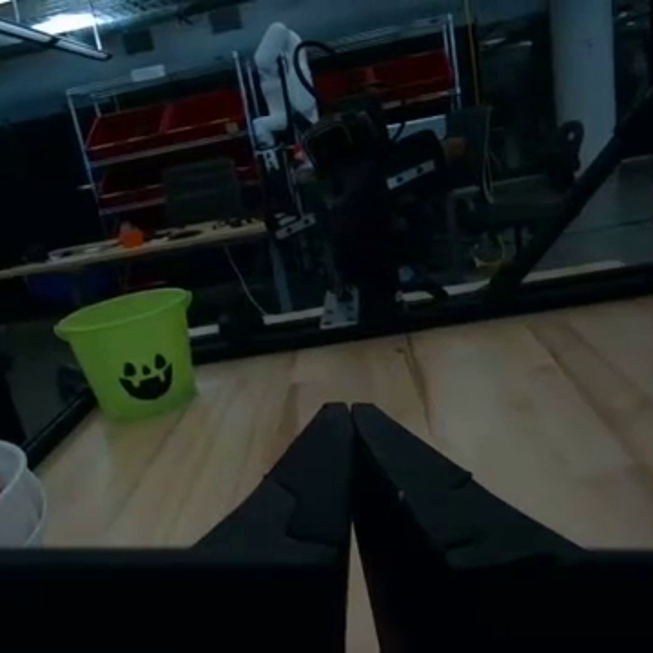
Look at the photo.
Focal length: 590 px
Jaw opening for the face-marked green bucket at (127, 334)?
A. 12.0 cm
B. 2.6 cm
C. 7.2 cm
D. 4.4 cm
A. 12.0 cm
